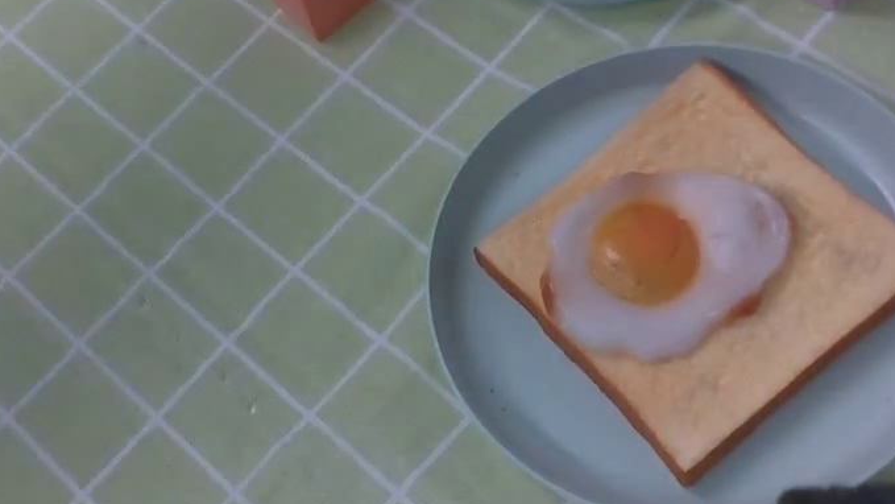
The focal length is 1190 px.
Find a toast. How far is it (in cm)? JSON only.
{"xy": [696, 401], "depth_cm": 41.0}
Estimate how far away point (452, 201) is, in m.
0.47
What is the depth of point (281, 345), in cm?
47.7
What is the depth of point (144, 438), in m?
0.47
